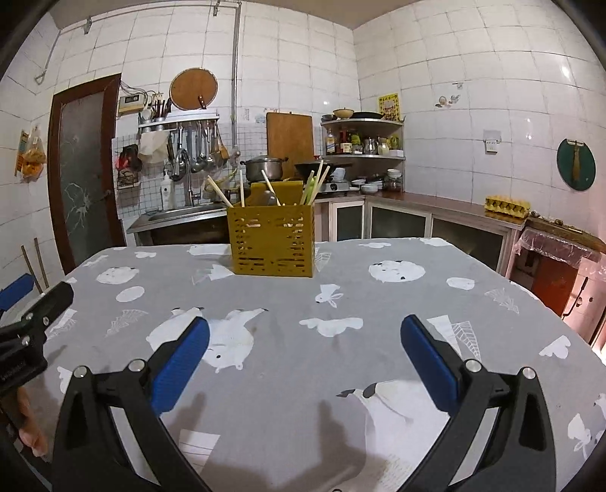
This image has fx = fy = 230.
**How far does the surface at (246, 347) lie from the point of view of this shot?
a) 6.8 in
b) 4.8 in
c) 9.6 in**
c)

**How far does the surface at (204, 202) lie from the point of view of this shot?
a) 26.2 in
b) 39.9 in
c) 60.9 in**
c)

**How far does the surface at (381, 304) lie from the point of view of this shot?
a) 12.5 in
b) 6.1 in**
a)

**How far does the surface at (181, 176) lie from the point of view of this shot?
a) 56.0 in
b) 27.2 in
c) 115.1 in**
a)

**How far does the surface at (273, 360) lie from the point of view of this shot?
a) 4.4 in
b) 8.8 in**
b)

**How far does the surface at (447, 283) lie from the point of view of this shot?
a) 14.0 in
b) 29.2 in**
a)

